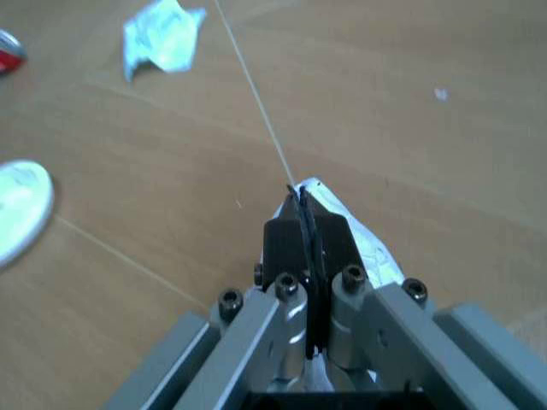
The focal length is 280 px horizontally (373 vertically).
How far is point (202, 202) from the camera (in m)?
0.24
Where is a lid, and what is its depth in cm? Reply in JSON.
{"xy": [20, 206], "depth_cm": 25.1}
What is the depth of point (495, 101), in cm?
25.4
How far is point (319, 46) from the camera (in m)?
0.31
